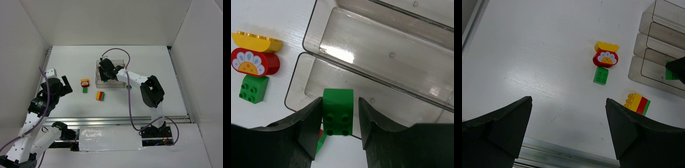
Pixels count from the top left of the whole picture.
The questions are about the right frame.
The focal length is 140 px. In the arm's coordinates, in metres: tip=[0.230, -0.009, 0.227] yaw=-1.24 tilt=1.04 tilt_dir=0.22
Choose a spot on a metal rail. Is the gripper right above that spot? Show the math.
Metal rail: at (566, 159)
Going straight down, the gripper lands at: (557, 103)
Offset right in the picture ≈ 0.028 m
Offset up in the picture ≈ -0.145 m
Picture right, in the arm's axes = (cos(yaw), sin(yaw)) = (cos(-1.24), sin(-1.24)) = (0.325, -0.946)
Picture up, in the arm's axes = (-sin(yaw), cos(yaw)) = (0.946, 0.325)
Move = offset right × picture right + offset up × picture up = 0.028 × (0.325, -0.946) + (-0.145) × (0.946, 0.325) = (-0.128, -0.074) m
New position = tip + move = (0.230, -0.009) + (-0.128, -0.074) = (0.102, -0.083) m
Length of the move = √((-0.128)² + (-0.074)²) = 0.148 m
Lined up (within 0.02 m)? 0.148 ≥ 0.02, so no
